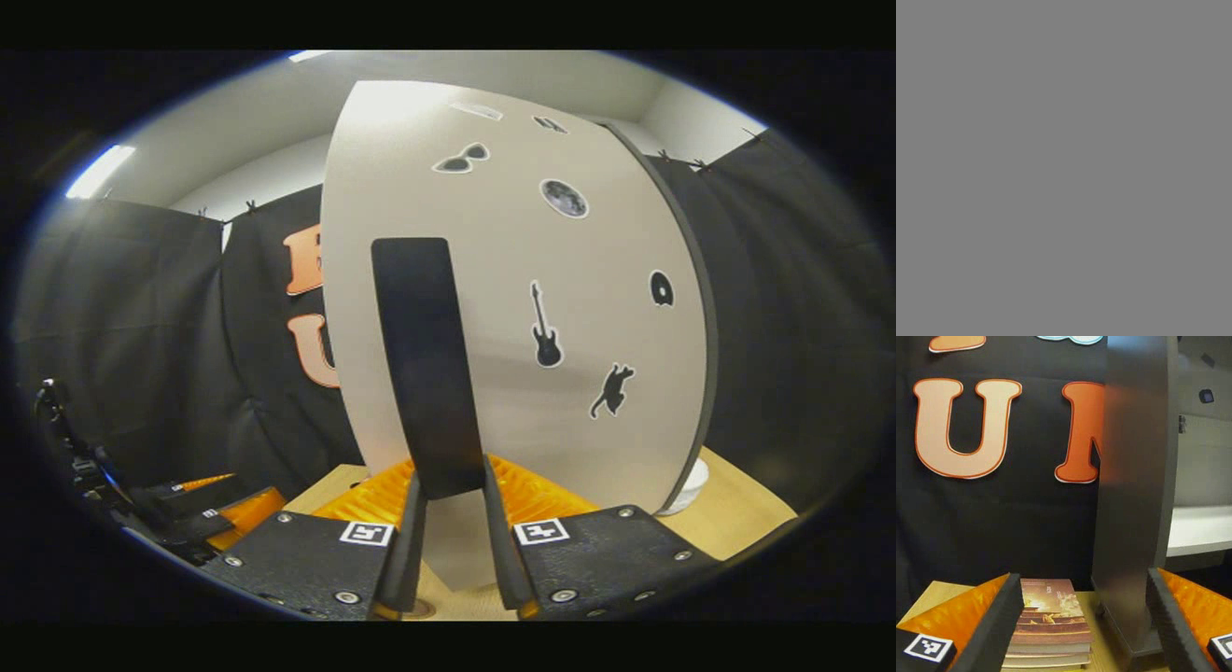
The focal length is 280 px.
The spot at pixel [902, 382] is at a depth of 643 mm.
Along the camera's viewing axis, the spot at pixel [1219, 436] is 568 mm out.
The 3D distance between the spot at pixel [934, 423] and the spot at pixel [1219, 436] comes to 743 mm.
